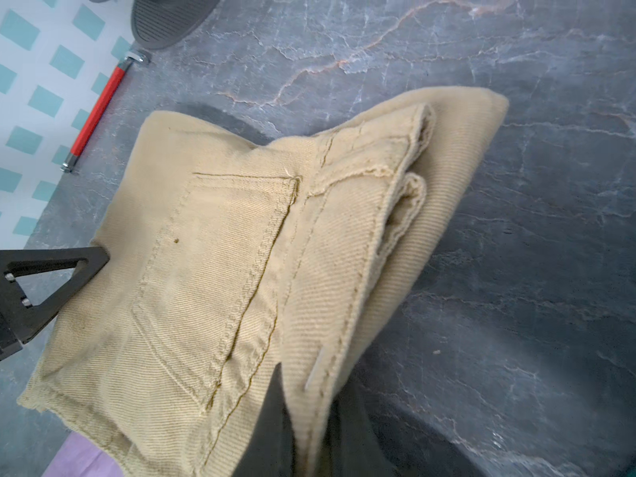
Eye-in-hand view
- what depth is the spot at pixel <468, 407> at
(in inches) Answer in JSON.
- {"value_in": 5.9}
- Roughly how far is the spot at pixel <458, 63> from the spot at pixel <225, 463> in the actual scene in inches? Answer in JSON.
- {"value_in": 10.9}
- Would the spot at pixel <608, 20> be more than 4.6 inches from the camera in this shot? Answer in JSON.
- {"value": true}
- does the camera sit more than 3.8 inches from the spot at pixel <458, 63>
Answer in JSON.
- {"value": true}
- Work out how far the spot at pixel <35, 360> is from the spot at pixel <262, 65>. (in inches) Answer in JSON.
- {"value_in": 16.0}
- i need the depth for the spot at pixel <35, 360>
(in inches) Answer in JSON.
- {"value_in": 11.9}
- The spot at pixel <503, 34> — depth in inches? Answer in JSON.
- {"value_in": 7.2}
